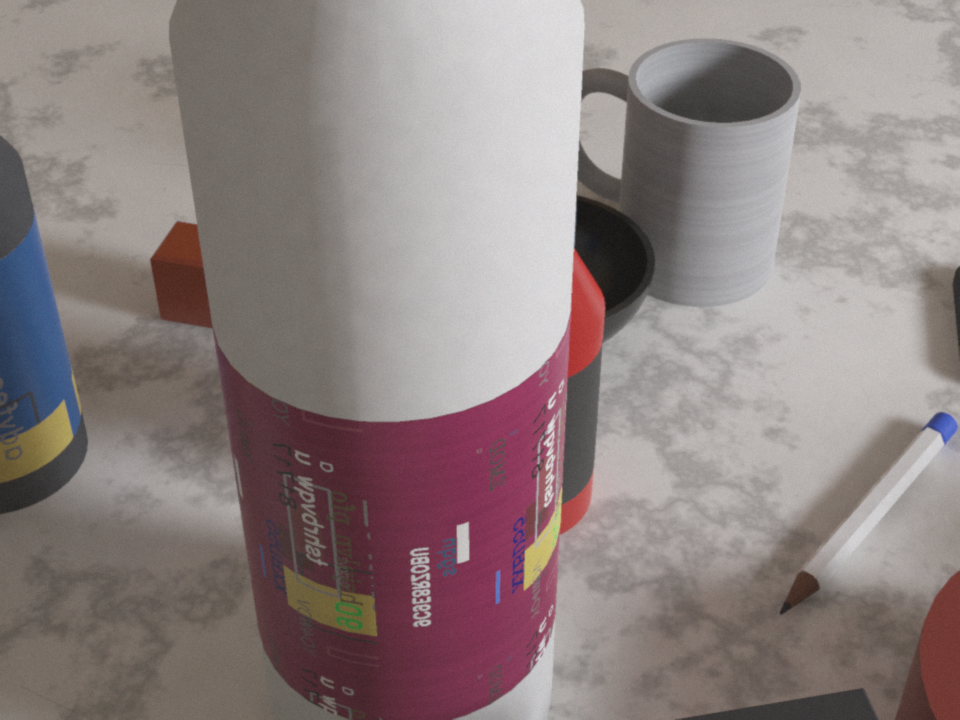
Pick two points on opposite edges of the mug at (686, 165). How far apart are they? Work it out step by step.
True span ≈ 10.6 cm
Edges: (680, 304), (693, 39)
Span in the image = √((693 - 680)² + (304 - 39)²) = 265 px
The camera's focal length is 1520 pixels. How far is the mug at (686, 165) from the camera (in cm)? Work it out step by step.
Depth = focal length · true span / span in the image = 1520 · 10.6 / 265 = 60.8 cm
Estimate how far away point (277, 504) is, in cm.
37.3
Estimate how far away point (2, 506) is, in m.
0.529
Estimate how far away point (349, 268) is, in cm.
31.2
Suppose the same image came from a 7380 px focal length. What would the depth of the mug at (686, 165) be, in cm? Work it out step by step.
Depth = focal length · true span / span in the image = 7380 · 10.6 / 265 = 295.2 cm
